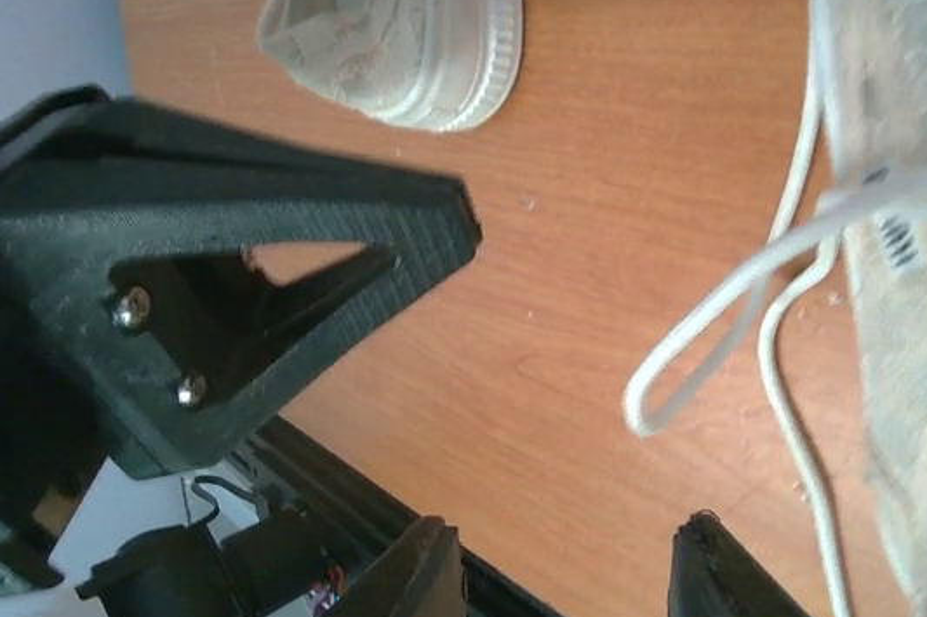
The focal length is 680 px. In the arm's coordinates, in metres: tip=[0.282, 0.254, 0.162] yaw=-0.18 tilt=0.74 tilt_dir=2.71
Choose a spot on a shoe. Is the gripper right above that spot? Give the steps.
Shoe: pixel (392, 14)
Going straight down, the gripper lands at: (901, 320)
Error right in the picture ≈ -0.171 m
Error up in the picture ≈ 0.094 m
Picture right, in the arm's axes = (cos(yaw), sin(yaw)) = (cos(-0.18), sin(-0.18)) = (0.984, -0.179)
Picture up, in the arm's axes = (-sin(yaw), cos(yaw)) = (0.179, 0.984)
Move = error right × picture right + error up × picture up = -0.171 × (0.984, -0.179) + 0.094 × (0.179, 0.984) = (-0.151, 0.123) m
Target = tip + move = (0.282, 0.254) + (-0.151, 0.123) = (0.131, 0.377) m
Length of the move = √((-0.151)² + 0.123²) = 0.195 m
Lined up (within 0.02 m)? 0.195 ≥ 0.02, so no
